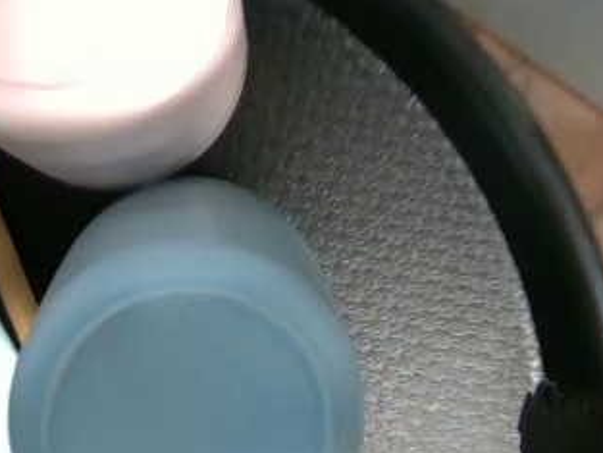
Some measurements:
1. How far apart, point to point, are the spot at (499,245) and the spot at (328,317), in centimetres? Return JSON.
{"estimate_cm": 10.6}
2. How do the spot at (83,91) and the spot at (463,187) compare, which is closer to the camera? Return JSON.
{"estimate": "spot at (83,91)"}
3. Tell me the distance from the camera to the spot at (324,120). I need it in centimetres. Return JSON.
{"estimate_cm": 18.1}
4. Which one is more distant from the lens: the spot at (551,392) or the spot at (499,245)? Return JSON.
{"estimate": "spot at (499,245)"}
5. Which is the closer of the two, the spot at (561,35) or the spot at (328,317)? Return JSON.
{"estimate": "spot at (328,317)"}
